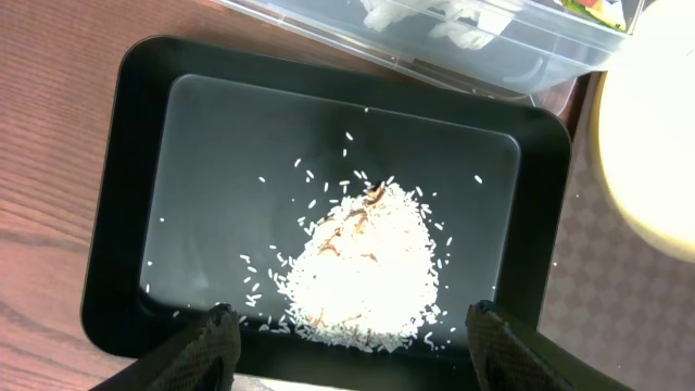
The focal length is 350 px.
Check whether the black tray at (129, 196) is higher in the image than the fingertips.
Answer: Yes.
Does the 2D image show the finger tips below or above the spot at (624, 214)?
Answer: The finger tips appear below the spot at (624, 214) in the 2D image.
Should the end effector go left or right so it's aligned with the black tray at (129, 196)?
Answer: Confirmed: left.
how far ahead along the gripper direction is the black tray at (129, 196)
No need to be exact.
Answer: The black tray at (129, 196) is 13 centimeters ahead.
